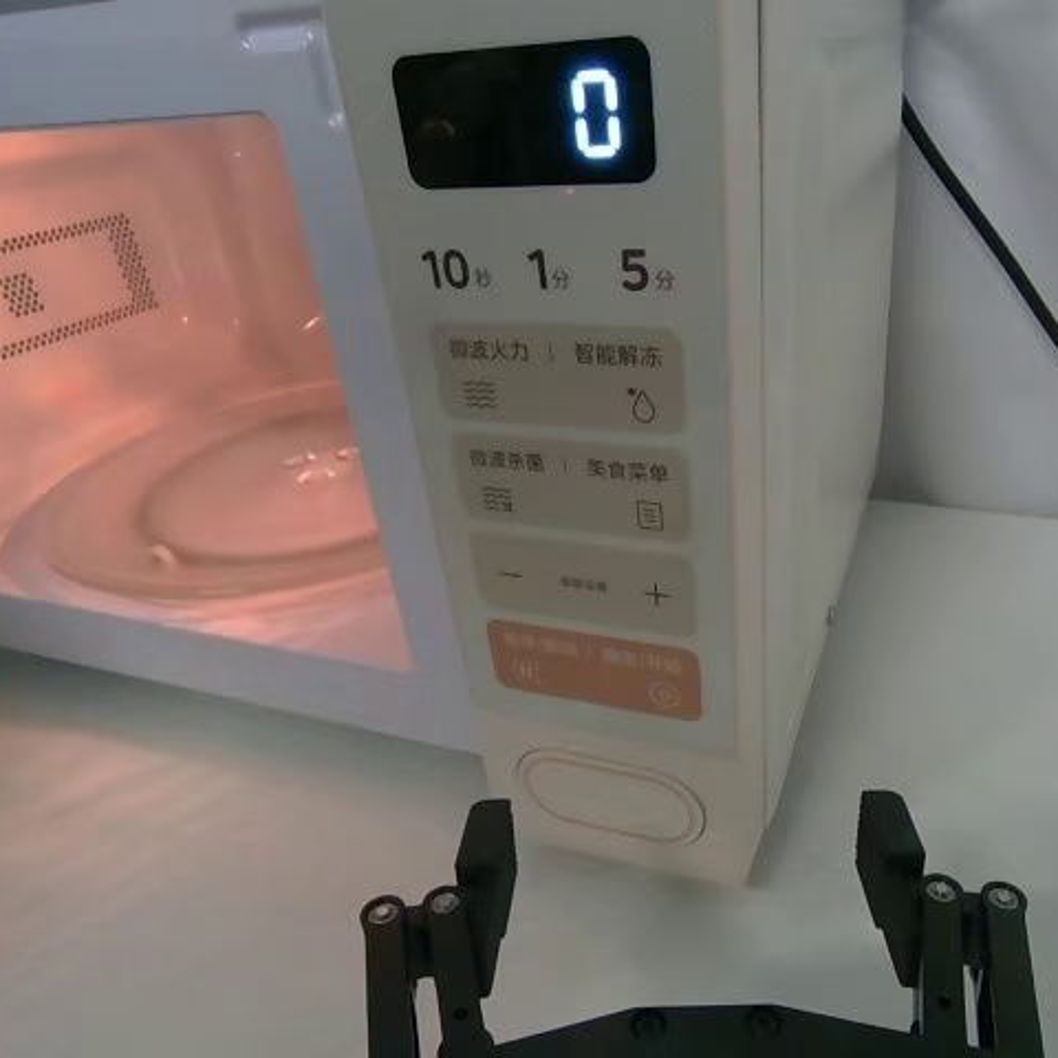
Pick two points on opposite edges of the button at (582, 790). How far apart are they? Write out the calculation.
Physical size ~ 5.8 cm
Edges: (516, 775), (703, 819)
Size in pixels = sqrt((703 - 516)**2 + (819 - 775)**2) = 192 px
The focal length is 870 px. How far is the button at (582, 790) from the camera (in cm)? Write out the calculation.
Distance = focal length * physical size / size in pixels = 870 * 5.8 / 192 = 26.3 cm
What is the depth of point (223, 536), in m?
0.391
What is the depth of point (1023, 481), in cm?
46.8
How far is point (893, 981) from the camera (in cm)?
24.1
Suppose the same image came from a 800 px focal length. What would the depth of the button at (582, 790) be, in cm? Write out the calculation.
Distance = focal length * physical size / size in pixels = 800 * 5.8 / 192 = 24.2 cm
